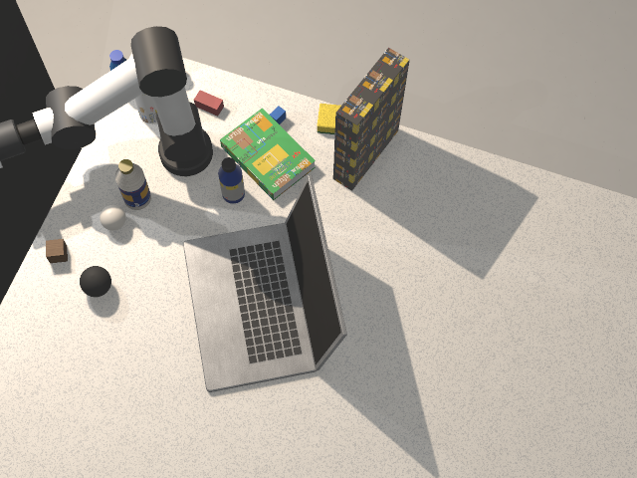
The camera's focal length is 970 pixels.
- distance from camera to the ball @ column 112, row 217 in m?
- Approximately 2.11 meters.
- How far is the book @ column 268, row 153 from me, looking through this camera in m?
- Estimated at 2.20 meters.
- Camera-to-block @ column 208, row 103 range in m?
- Approximately 2.26 meters.
